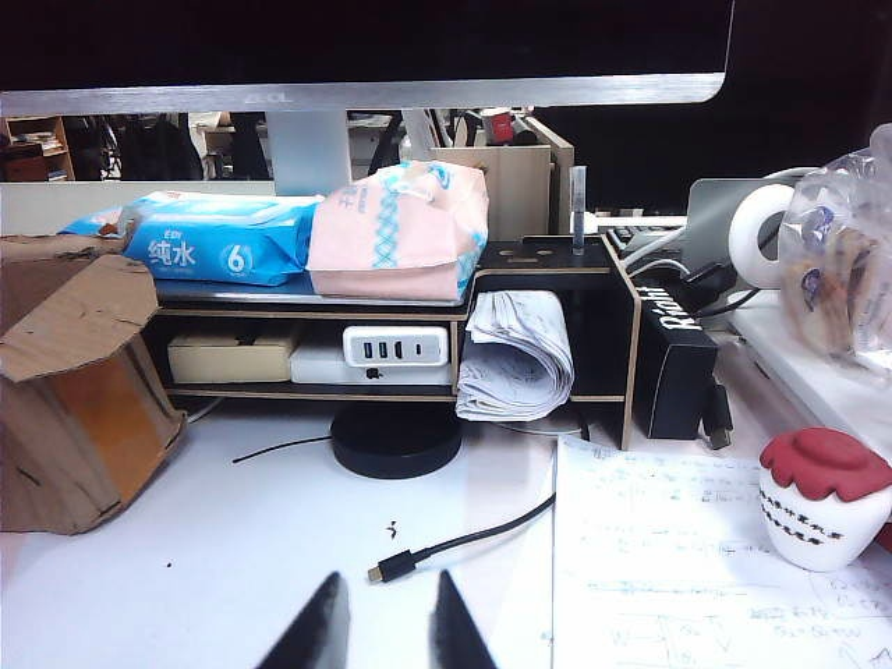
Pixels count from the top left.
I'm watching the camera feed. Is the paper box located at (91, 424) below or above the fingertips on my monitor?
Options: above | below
above
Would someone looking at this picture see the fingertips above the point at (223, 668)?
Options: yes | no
yes
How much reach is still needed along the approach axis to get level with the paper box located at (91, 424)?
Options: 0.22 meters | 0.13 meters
0.22 meters
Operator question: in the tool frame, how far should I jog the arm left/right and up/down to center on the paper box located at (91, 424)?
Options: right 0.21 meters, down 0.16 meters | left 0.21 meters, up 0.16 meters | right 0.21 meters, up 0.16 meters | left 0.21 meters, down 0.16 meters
left 0.21 meters, down 0.16 meters
